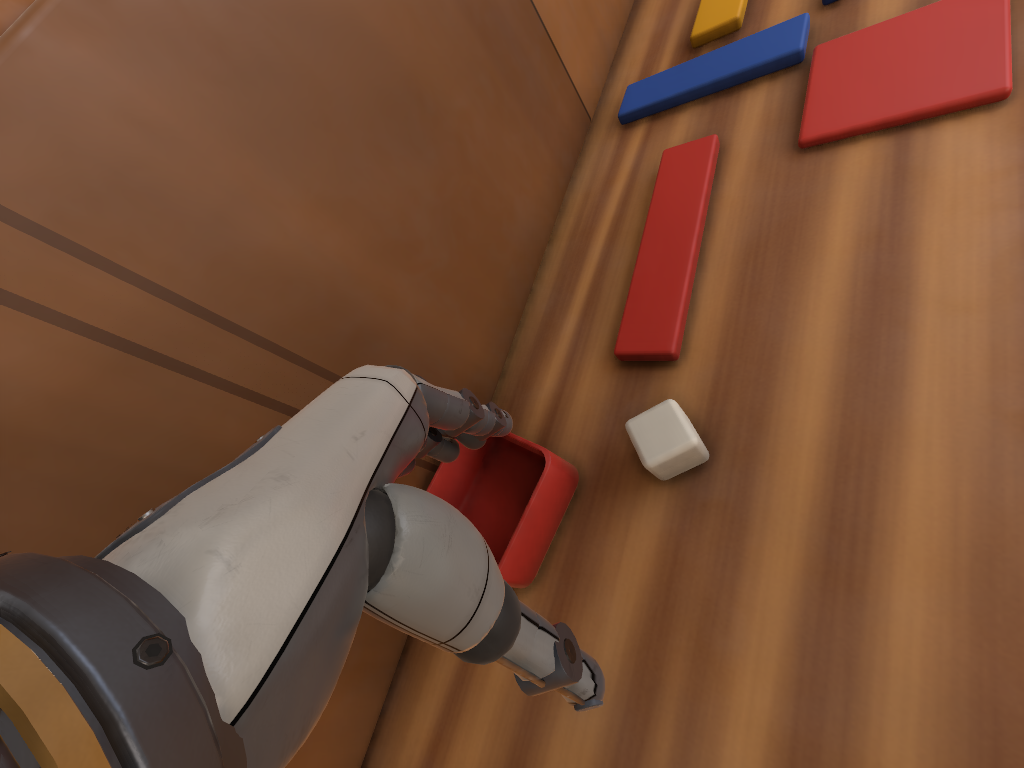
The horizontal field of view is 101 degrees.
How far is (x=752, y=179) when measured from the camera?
28.5 cm

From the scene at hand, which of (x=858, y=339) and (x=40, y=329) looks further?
(x=858, y=339)

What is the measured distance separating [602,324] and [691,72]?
232 mm

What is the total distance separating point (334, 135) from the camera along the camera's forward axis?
0.224 meters

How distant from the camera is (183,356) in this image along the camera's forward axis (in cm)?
18.1

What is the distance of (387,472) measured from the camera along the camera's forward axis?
4.09 inches

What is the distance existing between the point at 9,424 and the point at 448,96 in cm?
27.7

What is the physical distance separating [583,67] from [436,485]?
40.1 centimetres

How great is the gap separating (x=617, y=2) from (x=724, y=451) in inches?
18.98

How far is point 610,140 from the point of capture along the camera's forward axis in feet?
1.283

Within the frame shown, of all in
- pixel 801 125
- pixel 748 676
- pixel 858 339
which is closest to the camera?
pixel 748 676

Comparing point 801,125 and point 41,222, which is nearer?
point 41,222

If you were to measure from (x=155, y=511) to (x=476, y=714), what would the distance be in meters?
0.238

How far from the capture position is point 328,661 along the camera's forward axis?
72 mm

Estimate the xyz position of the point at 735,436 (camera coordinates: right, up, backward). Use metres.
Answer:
(0.117, -0.028, -0.223)

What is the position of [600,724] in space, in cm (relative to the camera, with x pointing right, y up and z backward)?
(4.2, -16.3, -20.3)

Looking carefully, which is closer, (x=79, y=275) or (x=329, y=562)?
(x=329, y=562)

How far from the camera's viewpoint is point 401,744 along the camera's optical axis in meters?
0.257

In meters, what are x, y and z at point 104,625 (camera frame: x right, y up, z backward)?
(-0.048, -0.029, -0.050)

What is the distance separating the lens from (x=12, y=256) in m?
0.144

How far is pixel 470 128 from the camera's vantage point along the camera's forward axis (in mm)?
297

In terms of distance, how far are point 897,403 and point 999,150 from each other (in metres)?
0.142

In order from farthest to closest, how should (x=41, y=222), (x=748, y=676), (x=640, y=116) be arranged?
(x=640, y=116) → (x=748, y=676) → (x=41, y=222)
